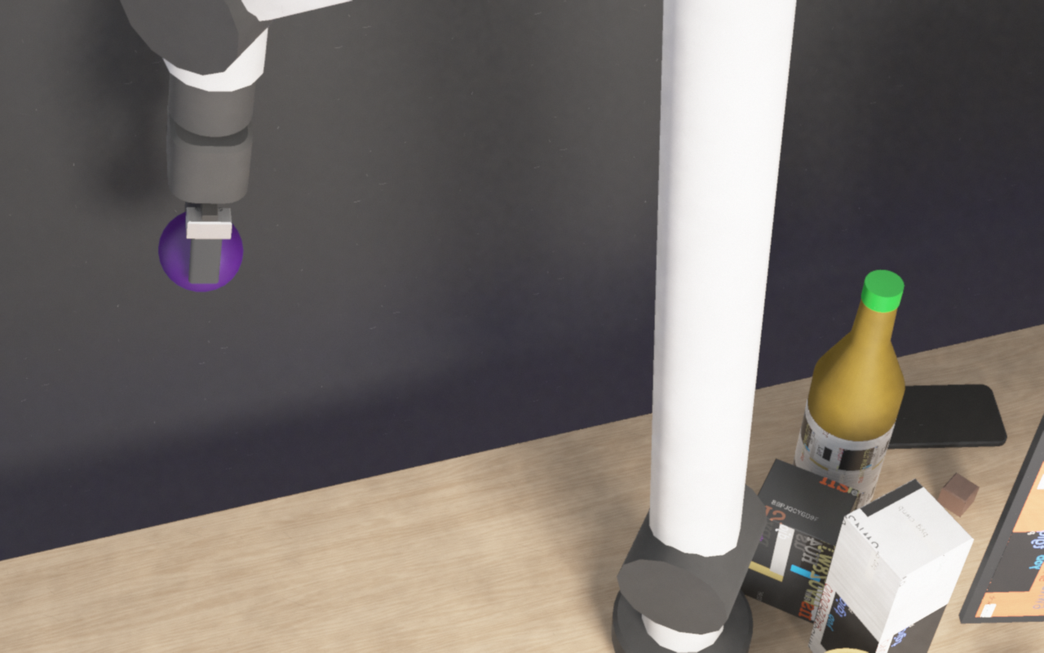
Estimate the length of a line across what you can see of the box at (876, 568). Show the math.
Actual size: about 9.6 cm
Edges: (833, 556), (952, 590)
Size in pixels = sqrt((952 - 833)^2 + (590 - 556)^2) = 124 px
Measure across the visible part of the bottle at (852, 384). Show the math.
Actual size: about 7.4 cm
Edges: (813, 373), (901, 399)
Size in pixels = sqrt((901 - 813)^2 + (399 - 373)^2) = 92 px
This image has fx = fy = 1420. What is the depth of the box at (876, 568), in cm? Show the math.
Depth = focal length * actual size / size in pixels = 1420 * 9.6 / 124 = 109.9 cm
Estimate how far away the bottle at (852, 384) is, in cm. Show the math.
Depth = focal length * actual size / size in pixels = 1420 * 7.4 / 92 = 114.2 cm
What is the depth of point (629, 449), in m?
1.373
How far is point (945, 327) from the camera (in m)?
1.727
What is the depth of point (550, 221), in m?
1.408
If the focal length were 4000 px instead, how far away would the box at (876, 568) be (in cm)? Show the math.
Depth = focal length * actual size / size in pixels = 4000 * 9.6 / 124 = 309.7 cm
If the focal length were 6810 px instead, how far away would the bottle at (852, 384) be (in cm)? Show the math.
Depth = focal length * actual size / size in pixels = 6810 * 7.4 / 92 = 547.8 cm
